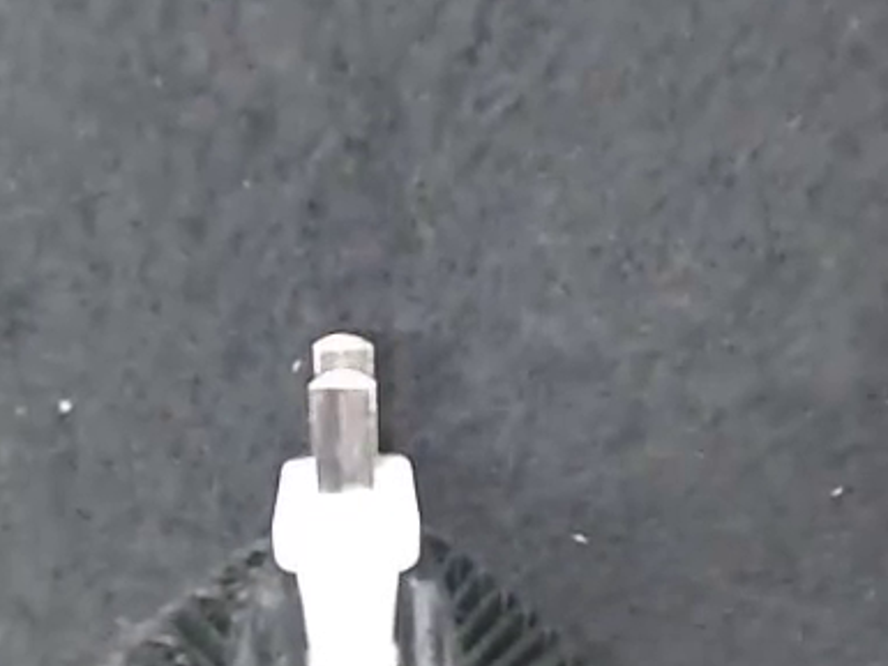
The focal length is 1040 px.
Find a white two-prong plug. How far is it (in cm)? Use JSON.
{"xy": [349, 632], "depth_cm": 11.3}
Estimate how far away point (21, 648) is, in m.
0.122
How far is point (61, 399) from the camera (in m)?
0.113
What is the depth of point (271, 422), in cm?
11.5
